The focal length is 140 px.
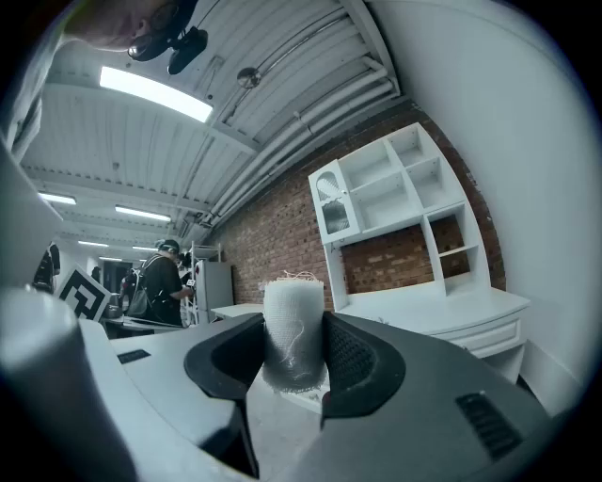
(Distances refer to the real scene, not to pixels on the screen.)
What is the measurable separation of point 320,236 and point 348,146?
3.459 feet

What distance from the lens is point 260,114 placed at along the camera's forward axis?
1.337 meters

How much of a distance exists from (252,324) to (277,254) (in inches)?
69.91

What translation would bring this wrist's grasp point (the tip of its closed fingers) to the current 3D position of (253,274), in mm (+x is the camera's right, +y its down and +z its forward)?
(-710, 434, 2005)

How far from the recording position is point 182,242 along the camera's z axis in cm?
373.9

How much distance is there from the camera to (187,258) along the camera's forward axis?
97.77 inches

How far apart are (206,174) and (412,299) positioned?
10.101ft

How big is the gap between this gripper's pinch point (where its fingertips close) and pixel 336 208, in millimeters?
1015

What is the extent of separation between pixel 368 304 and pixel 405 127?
1.358 m

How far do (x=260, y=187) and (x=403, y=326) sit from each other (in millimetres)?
2413

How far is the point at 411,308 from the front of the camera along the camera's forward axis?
2.038 feet

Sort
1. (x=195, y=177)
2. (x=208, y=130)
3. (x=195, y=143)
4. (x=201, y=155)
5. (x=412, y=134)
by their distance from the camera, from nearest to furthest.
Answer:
(x=412, y=134), (x=208, y=130), (x=195, y=143), (x=201, y=155), (x=195, y=177)

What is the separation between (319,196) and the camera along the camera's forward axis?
1.133m

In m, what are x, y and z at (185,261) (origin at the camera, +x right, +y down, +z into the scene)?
(-2.414, 0.387, 2.530)

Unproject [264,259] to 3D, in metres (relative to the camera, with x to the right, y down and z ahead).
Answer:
(-0.500, 0.234, 1.981)

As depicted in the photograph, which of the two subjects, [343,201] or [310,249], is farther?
[310,249]

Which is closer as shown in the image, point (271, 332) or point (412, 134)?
point (271, 332)

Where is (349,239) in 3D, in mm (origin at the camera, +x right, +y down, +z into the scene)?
(372, -25, 1038)

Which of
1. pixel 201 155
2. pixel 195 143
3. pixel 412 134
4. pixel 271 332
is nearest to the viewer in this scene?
pixel 271 332

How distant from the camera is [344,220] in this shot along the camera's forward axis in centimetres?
97.9

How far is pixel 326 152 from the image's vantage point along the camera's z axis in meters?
1.516

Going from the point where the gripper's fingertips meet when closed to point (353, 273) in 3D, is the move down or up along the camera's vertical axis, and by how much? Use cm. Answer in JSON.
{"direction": "down", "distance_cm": 21.9}

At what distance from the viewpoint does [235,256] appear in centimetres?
251.8

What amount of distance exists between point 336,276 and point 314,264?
16.33 inches

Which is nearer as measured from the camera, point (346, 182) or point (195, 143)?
point (346, 182)

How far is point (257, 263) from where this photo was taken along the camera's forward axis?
2079 mm

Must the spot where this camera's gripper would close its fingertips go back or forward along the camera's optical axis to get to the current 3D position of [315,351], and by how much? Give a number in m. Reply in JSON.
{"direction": "back", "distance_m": 0.024}
